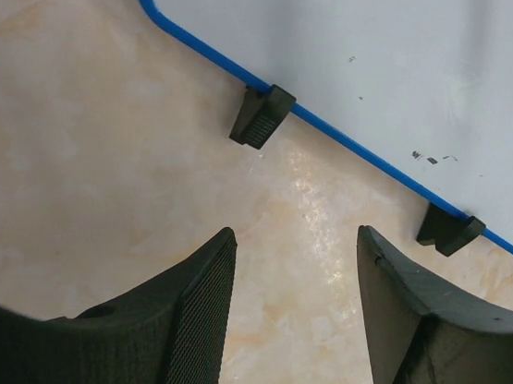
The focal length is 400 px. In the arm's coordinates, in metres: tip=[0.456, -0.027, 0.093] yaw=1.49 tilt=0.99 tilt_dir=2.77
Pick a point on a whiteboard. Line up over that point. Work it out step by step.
Whiteboard: pixel (487, 73)
Where the gripper would land: (243, 227)
Error right in the image ~ 0.090 m
Error up in the image ~ 0.071 m
Image right, in the arm's axes = (cos(yaw), sin(yaw)) = (cos(1.49), sin(1.49)) = (0.081, 0.997)
Image up, in the arm's axes = (-sin(yaw), cos(yaw)) = (-0.997, 0.081)
Move = error right * image right + error up * image up = 0.090 * (0.081, 0.997) + 0.071 * (-0.997, 0.081) = (-0.063, 0.095) m
Goal = tip + move = (0.456, -0.027) + (-0.063, 0.095) = (0.393, 0.068) m
Distance to move = sqrt((-0.063)**2 + 0.095**2) = 0.114 m
Lined up to begin with (within 0.02 m)? 0.114 >= 0.02, so no
